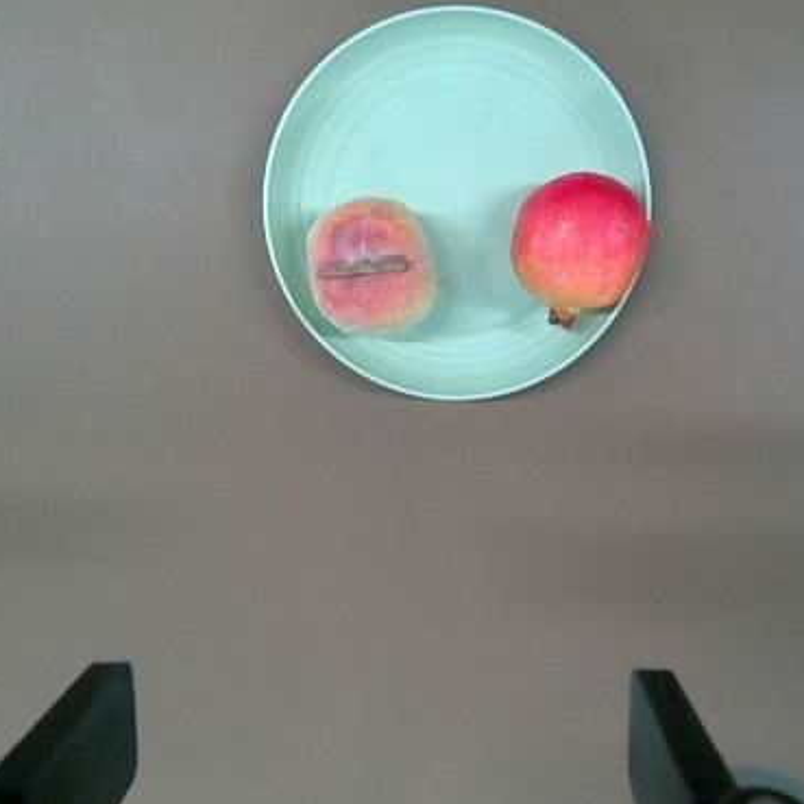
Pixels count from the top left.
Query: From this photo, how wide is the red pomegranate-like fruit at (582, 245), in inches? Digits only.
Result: 2.9
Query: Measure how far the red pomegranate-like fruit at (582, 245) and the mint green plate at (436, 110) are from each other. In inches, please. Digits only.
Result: 5.1
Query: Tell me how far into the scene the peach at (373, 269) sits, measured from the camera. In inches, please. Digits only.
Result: 17.3
